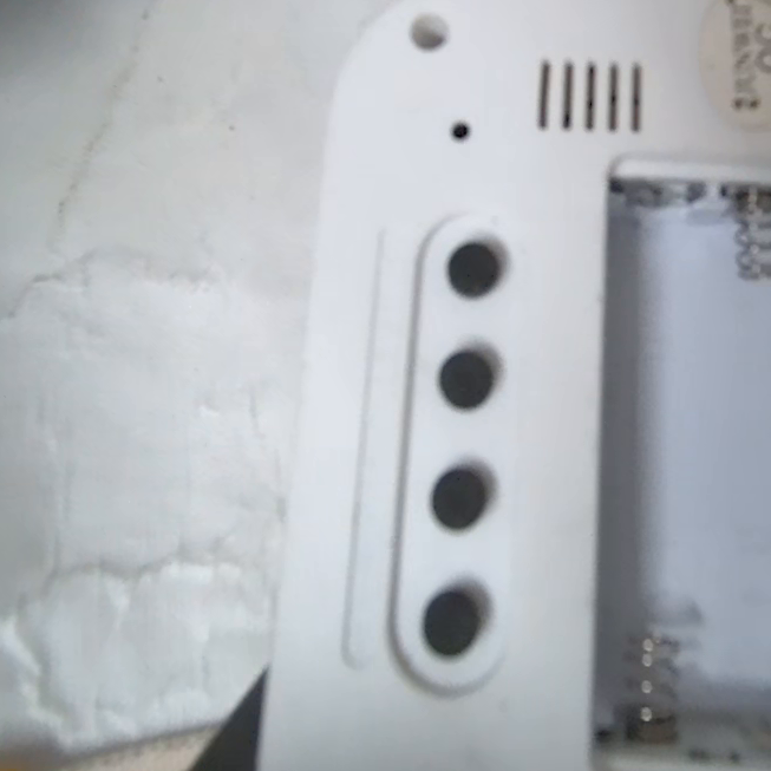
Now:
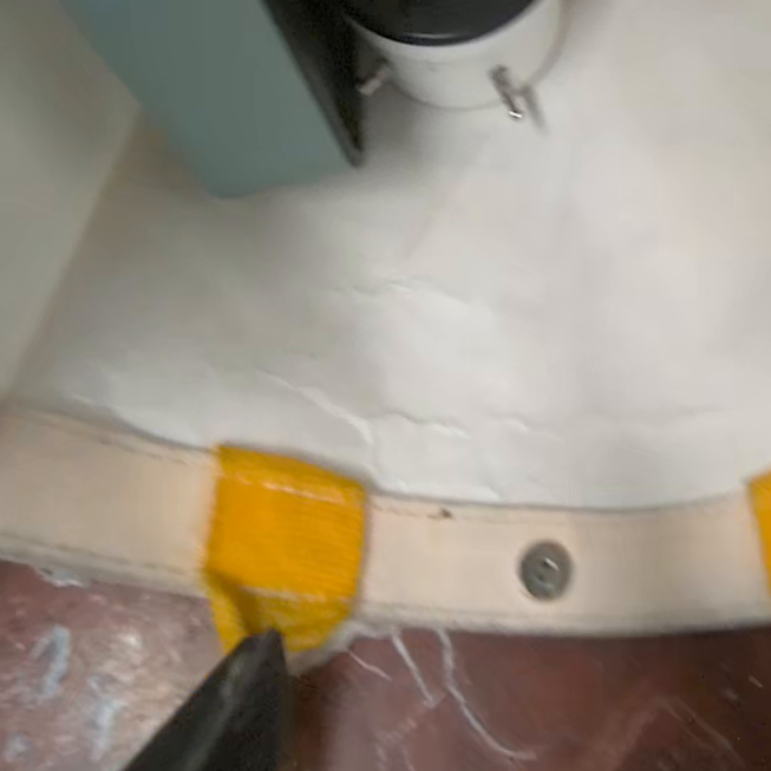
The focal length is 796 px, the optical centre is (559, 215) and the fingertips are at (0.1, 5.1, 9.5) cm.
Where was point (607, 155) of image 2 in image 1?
out of view
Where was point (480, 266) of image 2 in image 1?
[216, 202]
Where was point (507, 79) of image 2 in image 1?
out of view
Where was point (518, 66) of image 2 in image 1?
out of view
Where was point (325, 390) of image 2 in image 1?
out of view
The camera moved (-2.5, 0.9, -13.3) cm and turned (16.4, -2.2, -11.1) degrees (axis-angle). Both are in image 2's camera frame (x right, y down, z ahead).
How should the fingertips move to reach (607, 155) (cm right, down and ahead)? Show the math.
Same point in image 1: out of view, so can't triangulate
Depth ≈ 27.2 cm
Right of the camera ≈ 1.6 cm
Down from the camera ≈ -1.9 cm
From the fingertips = (right, down, depth) - fingertips = (1.6, -1.9, 27.2) - (0.1, 5.1, 9.5) = (1.5, -7.0, 17.7) cm
Between the fingers? no
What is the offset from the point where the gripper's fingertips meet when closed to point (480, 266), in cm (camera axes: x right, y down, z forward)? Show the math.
Same point in image 1: (216, 202)
Lens distortion: small
Corrected for the turn = (216, 202) rotated by (-16.4, 2.2, 11.1) degrees = (230, 367)
Disparity in x = 230 - 480 = -250 px
Pixels from centre = 230 - 559 = -329 px
Depth = (focal length * move right - pixels from centre * move ahead) / disparity = (796 * (-2.5) - (-329) * (-13.3)) / (-250) = (-1990 - 4375.7) / (-250) = -6365.7 / (-250) = 25.5 cm
Right of the camera = (x - centre x) * depth / focal length = (480 - 559) * 25.5 / 796 = -2.5 cm
Down from the camera = (y - centre y) * depth / focal length = (266 - 215) * 25.5 / 796 = 1.6 cm
From the fingertips = (right, down, depth) - fingertips = (-2.5, 1.6, 25.5) - (0.1, 5.1, 9.5) = (-2.6, -3.5, 16.0) cm
Between the fingers? no
